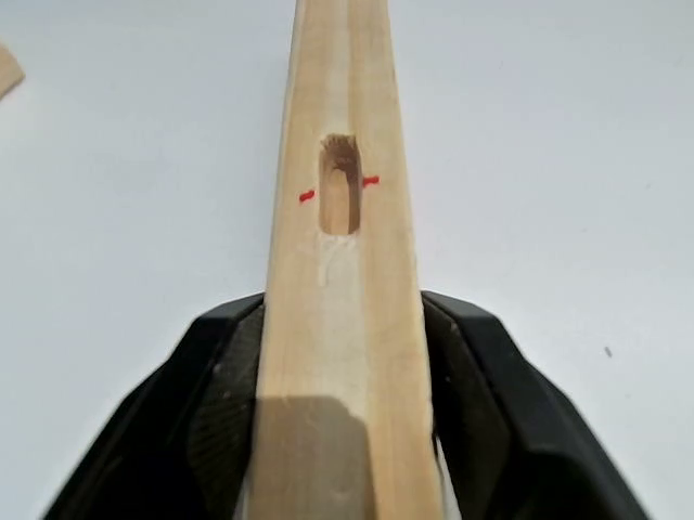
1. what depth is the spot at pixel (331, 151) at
10.2cm
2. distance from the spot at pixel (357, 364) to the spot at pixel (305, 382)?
1.2cm
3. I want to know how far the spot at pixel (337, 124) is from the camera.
10.3cm
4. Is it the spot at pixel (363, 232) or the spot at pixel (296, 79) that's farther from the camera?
the spot at pixel (296, 79)
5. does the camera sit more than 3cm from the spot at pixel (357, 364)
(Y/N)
Y
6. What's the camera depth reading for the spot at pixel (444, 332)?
7.4cm
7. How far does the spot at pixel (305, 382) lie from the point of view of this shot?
7.1cm
